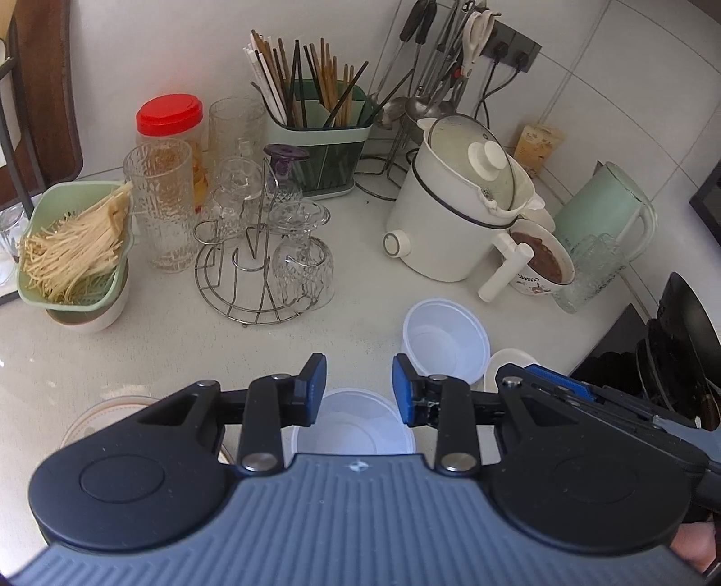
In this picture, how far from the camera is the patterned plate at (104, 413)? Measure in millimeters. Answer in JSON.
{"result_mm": 236}

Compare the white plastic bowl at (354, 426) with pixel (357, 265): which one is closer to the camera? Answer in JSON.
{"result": "white plastic bowl at (354, 426)"}

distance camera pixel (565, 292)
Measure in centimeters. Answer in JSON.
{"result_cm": 55.2}

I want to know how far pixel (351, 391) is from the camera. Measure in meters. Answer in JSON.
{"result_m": 0.333}

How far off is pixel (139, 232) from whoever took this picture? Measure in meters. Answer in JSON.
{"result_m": 0.338}

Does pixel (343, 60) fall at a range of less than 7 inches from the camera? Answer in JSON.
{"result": false}

